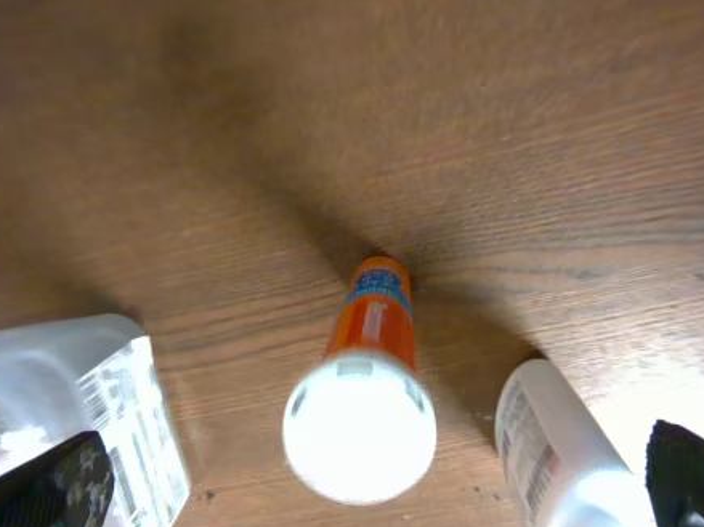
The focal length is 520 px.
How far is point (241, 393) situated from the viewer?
0.878 feet

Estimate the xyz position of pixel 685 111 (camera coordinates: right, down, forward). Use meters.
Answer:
(0.145, -0.066, 0.223)

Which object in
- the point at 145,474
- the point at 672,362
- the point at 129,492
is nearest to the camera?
the point at 129,492

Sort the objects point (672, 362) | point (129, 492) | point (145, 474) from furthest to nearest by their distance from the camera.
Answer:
point (672, 362) → point (145, 474) → point (129, 492)

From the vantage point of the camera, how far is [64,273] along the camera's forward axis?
0.26 m

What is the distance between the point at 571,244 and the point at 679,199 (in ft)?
0.17

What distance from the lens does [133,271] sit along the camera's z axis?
0.849ft

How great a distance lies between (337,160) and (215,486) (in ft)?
0.61

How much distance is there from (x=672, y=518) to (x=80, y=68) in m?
0.27

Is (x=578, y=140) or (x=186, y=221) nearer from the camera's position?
(x=578, y=140)

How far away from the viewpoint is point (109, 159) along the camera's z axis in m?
0.25

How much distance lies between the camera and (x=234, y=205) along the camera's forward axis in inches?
9.76

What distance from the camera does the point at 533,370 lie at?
0.24 metres

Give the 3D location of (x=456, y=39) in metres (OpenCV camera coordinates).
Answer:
(0.045, -0.097, 0.225)

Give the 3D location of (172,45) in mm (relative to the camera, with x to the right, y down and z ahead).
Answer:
(-81, -98, 236)

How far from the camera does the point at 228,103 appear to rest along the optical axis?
0.24 meters

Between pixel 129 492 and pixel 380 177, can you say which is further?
pixel 380 177

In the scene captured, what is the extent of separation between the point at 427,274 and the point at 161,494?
16.0 centimetres

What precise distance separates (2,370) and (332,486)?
0.415 feet

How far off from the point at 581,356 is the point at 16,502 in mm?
237

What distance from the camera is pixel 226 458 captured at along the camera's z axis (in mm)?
276

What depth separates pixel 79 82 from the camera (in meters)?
0.24
